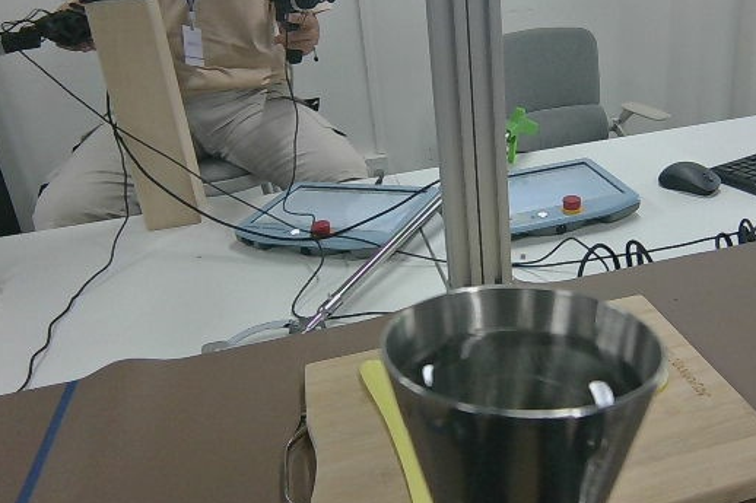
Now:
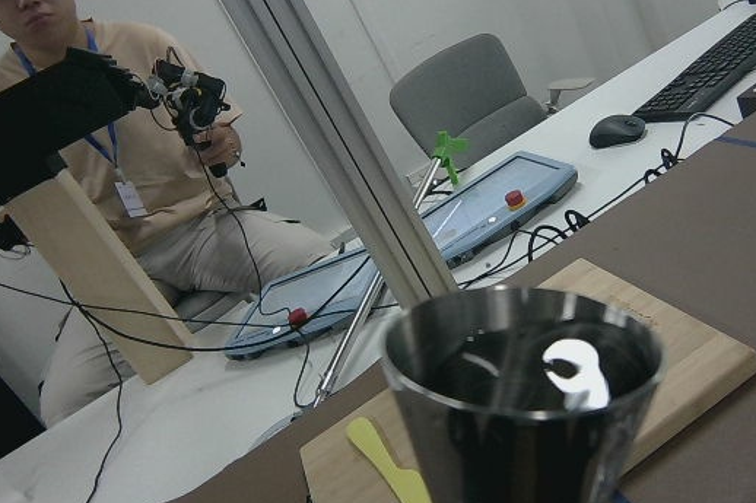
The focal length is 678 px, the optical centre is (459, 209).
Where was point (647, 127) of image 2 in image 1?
[721, 187]
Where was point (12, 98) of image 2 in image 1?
out of view
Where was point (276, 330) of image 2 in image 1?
[295, 231]
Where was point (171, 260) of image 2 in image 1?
[210, 120]
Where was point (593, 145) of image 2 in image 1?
[661, 182]
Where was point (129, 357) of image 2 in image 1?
[141, 196]
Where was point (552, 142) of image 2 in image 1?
[620, 162]
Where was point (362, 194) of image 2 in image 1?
[463, 146]
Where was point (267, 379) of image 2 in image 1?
[270, 275]
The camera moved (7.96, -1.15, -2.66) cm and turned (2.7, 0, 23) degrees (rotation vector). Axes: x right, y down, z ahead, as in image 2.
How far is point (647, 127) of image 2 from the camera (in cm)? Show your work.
Match in image 1: (721, 187)
Lens distortion: small
Corrected for the turn = (721, 187) rotated by (-2.7, 0, -23) degrees = (697, 118)
Disparity in x = 697 − 647 = 50 px
Pixels from centre = 697 − 459 = 238 px
Depth = (focal length × move right − pixels from centre × move ahead) ÷ disparity = (678 × 7.96 − 238 × (-2.66)) ÷ 50 = (5396.88 − (-633.08)) ÷ 50 = 6029.96 ÷ 50 = 120.6 cm
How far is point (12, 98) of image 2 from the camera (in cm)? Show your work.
Match in image 1: out of view, so can't triangulate
Estimated depth ≈ 105.8 cm
